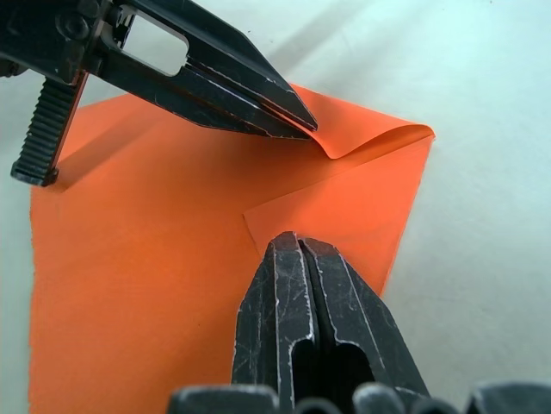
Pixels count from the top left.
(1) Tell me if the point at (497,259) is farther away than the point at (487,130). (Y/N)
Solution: N
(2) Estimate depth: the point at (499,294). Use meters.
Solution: ~0.091 meters
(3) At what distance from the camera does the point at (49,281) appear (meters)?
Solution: ~0.110 meters
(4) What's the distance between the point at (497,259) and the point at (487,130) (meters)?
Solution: ~0.051 meters
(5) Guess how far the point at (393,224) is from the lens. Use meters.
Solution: ~0.104 meters
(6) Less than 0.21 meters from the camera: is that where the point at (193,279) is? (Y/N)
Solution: Y
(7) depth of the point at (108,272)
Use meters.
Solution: ~0.109 meters
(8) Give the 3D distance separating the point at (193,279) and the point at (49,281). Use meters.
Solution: ~0.051 meters
